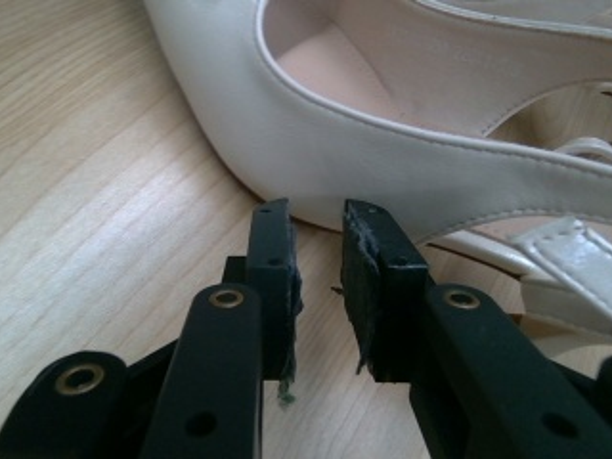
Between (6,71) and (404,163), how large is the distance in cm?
11.1

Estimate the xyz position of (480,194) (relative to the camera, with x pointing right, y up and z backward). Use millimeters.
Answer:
(32, 6, -78)

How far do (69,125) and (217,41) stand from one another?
0.052 meters

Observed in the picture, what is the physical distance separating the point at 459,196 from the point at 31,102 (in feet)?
0.372

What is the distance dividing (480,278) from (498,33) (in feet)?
0.290

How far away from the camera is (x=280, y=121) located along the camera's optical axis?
0.093m

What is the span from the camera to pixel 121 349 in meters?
0.098

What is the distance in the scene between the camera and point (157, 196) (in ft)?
0.383

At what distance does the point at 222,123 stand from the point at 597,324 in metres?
0.086

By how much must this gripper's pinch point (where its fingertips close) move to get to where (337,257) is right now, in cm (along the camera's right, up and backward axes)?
(0.8, -0.7, -2.2)

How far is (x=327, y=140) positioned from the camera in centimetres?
9.0

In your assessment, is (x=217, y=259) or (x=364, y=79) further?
(x=364, y=79)

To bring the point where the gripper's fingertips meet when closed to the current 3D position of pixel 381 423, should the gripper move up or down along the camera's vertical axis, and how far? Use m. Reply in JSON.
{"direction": "down", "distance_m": 0.055}

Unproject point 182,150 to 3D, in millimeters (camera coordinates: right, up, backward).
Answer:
(-38, 25, -126)

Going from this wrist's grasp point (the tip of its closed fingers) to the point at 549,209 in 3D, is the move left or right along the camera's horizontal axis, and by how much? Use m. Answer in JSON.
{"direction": "right", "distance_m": 0.040}

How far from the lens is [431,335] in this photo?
68 millimetres

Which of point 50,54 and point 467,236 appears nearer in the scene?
point 467,236

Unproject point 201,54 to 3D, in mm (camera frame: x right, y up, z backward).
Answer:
(-25, 42, -98)

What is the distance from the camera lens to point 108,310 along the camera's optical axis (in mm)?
100

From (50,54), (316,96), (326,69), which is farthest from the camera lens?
(326,69)

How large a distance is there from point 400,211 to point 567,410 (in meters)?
0.047

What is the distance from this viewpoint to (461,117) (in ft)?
0.410

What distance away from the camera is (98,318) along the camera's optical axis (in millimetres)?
98

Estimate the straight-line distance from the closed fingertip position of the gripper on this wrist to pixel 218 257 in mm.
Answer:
28

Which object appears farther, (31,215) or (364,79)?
(364,79)

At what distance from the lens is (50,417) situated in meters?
0.048

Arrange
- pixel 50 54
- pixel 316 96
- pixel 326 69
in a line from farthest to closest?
pixel 326 69 > pixel 50 54 > pixel 316 96
